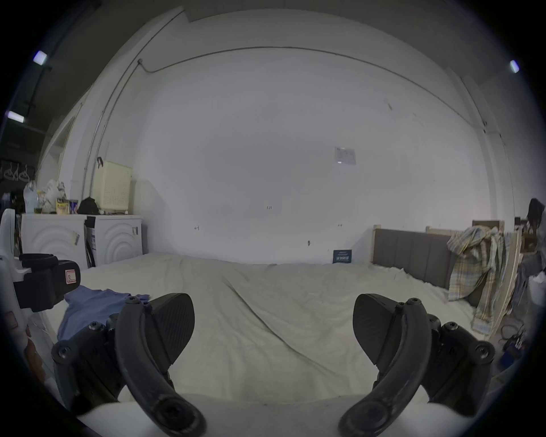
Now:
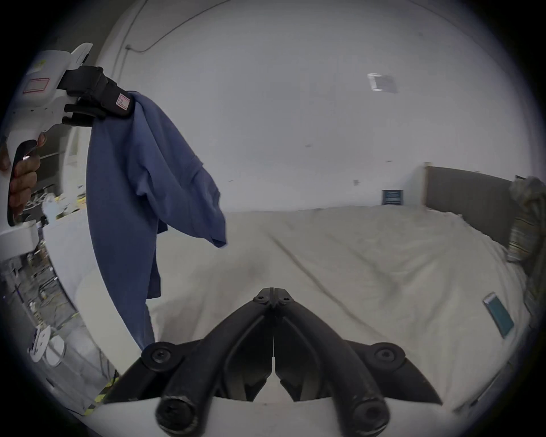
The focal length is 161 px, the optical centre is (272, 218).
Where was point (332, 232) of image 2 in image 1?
[282, 285]
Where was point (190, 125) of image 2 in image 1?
[170, 164]
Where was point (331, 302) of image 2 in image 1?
[274, 338]
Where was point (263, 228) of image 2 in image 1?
[222, 277]
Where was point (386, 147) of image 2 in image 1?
[340, 212]
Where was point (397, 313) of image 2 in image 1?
[330, 348]
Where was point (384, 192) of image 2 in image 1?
[335, 252]
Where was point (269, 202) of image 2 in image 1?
[229, 253]
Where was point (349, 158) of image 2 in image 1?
[305, 221]
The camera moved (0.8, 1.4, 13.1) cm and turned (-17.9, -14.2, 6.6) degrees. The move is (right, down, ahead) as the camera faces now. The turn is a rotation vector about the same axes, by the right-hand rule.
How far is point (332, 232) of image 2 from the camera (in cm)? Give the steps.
Match in image 1: (282, 285)
Lens distortion: small
Without the rotation = (282, 285) rotated by (17.9, 14.2, -6.6) degrees = (326, 229)
Shift in x = 326 − 332 = -6 px, too small to triangulate
Depth ≈ 69.6 cm
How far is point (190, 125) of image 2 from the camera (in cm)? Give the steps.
Match in image 1: (170, 164)
Lens distortion: too large to triangulate
Depth ≈ 122.8 cm
